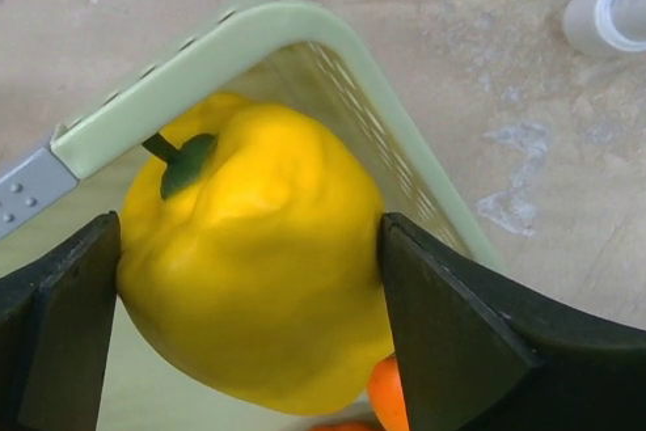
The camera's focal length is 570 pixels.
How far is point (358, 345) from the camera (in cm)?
14.3
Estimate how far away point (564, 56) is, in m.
0.29
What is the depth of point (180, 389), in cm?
30.9
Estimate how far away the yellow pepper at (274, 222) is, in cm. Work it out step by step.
Actual size ≈ 6.9 cm
Edges: (222, 391), (307, 117)
Size in pixels = √((307 − 222)² + (391 − 117)²) = 287 px
Distance from the camera = focal length × actual size ÷ size in pixels = 570 × 6.9 ÷ 287 = 13.7 cm
